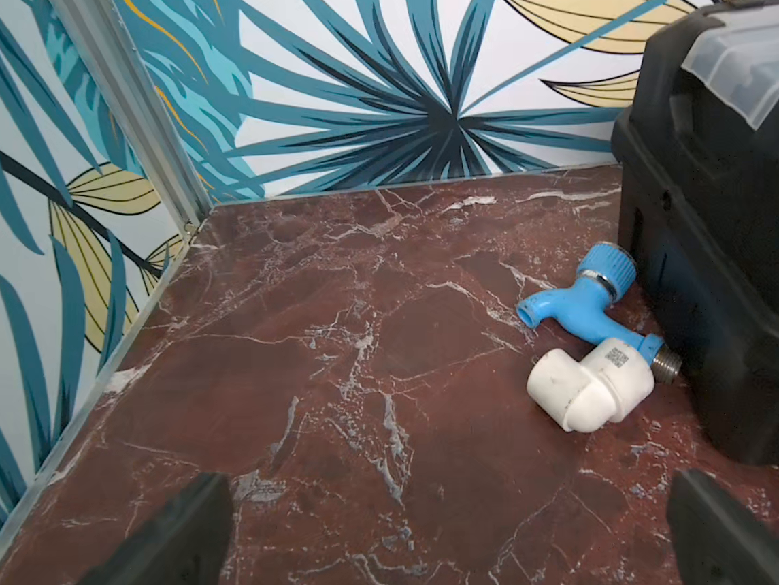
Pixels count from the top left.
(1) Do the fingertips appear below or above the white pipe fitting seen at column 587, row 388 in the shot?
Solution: below
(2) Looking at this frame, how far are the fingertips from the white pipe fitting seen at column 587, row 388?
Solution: 18.8 centimeters
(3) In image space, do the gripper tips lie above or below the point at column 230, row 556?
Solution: above
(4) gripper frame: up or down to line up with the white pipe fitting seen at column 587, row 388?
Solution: down
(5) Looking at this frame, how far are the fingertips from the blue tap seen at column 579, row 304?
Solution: 24.2 centimeters
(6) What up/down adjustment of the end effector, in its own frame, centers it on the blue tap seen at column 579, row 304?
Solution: down: 9.9 centimeters
